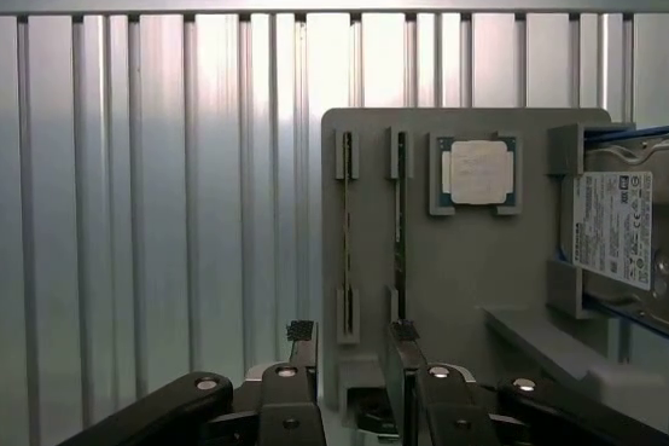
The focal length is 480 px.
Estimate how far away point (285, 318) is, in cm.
34.4
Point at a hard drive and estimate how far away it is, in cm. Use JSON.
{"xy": [633, 229], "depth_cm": 25.5}
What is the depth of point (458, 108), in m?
0.336
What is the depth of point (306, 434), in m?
0.081
